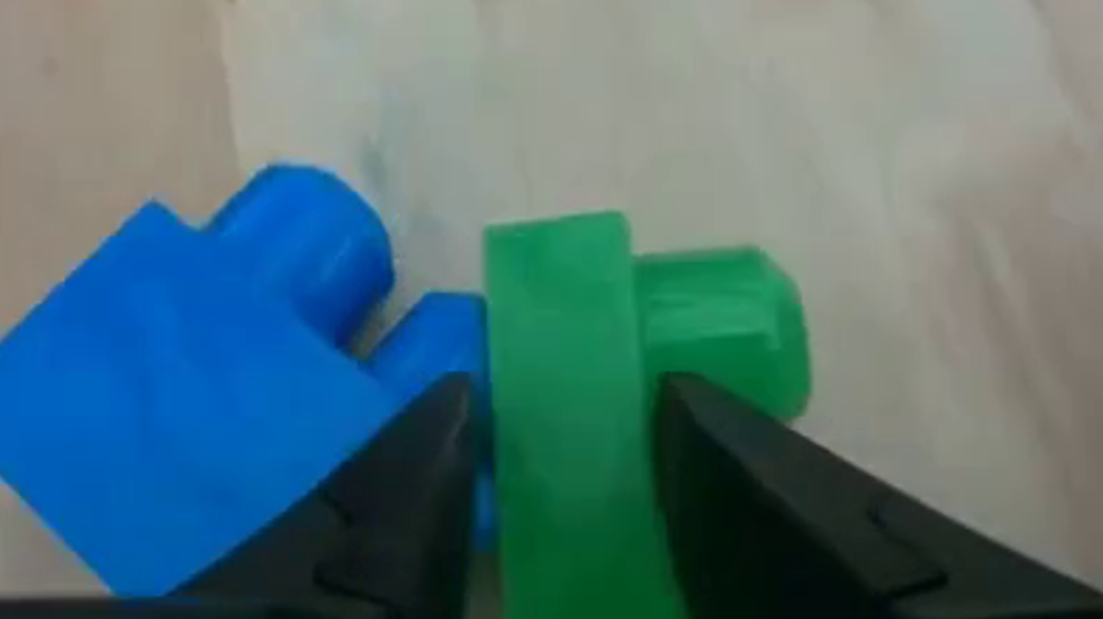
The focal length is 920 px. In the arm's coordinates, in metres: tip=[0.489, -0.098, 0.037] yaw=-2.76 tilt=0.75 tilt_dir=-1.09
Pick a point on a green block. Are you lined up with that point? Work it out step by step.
Green block: at (572, 431)
Where the gripper would land, going straight down: (562, 405)
Gap right in the image ~ 0.002 m
Gap up in the image ~ -0.004 m
Image right, in the arm's axes = (cos(yaw), sin(yaw)) = (cos(-2.76), sin(-2.76)) = (-0.928, -0.372)
Image up, in the arm's axes = (-sin(yaw), cos(yaw)) = (0.372, -0.928)
Move = gap right * image right + gap up * image up = 0.002 * (-0.928, -0.372) + (-0.004) * (0.372, -0.928) = (-0.003, 0.003) m
Target = tip + move = (0.489, -0.098) + (-0.003, 0.003) = (0.486, -0.095) m
Distance to move = sqrt((-0.003)**2 + 0.003**2) = 0.004 m
Lined up (within 0.02 m)? 0.004 < 0.02, so yes
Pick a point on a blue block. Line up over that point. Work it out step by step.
Blue block: at (178, 417)
Where the gripper would land, going straight down: (562, 405)
Gap right in the image ~ -0.046 m
Gap up in the image ~ -0.001 m
Image right, in the arm's axes = (cos(yaw), sin(yaw)) = (cos(-2.76), sin(-2.76)) = (-0.928, -0.372)
Image up, in the arm's axes = (-sin(yaw), cos(yaw)) = (0.372, -0.928)
Move = gap right * image right + gap up * image up = -0.046 * (-0.928, -0.372) + (-0.001) * (0.372, -0.928) = (0.042, 0.018) m
Target = tip + move = (0.489, -0.098) + (0.042, 0.018) = (0.531, -0.080) m
Distance to move = sqrt(0.042**2 + 0.018**2) = 0.046 m
Lined up already (within 0.02 m)? 0.046 >= 0.02, so no
